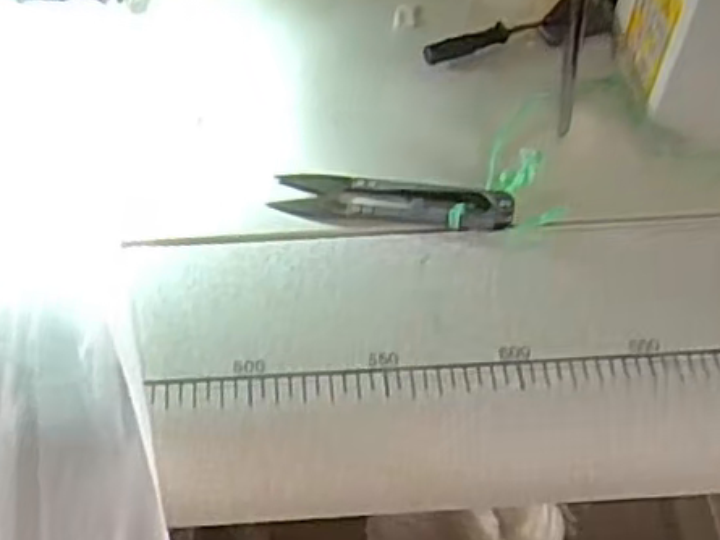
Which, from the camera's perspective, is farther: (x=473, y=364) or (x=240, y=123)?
(x=240, y=123)

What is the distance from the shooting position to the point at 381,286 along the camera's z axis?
38.2 centimetres

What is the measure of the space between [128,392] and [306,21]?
0.225m

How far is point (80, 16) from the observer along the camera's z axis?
18.10 inches

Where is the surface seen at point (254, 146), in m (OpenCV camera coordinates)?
(-0.046, -0.054, 0.424)

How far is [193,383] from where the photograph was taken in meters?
0.348

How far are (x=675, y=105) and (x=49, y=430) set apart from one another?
28.9 cm

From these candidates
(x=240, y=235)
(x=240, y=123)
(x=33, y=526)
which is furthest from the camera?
(x=240, y=123)

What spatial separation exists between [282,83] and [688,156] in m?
0.185

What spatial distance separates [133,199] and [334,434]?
0.133 m

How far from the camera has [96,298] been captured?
1.194 ft

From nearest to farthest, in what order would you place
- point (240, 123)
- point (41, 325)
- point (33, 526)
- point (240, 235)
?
point (33, 526), point (41, 325), point (240, 235), point (240, 123)

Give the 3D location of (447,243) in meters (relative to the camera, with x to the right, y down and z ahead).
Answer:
(0.035, -0.011, 0.395)

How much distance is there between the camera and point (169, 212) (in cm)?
39.6

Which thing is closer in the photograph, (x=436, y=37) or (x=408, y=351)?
(x=408, y=351)

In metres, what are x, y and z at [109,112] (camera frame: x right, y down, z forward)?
(-0.112, -0.071, 0.428)

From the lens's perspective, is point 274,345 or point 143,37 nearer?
point 274,345

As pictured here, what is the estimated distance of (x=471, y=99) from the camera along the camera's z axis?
446 mm

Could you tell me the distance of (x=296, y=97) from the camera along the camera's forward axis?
446mm

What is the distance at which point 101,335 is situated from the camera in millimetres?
353

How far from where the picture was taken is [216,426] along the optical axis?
34.1cm

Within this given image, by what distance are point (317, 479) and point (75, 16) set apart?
258 millimetres

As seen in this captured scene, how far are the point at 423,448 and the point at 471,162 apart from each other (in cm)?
13.6
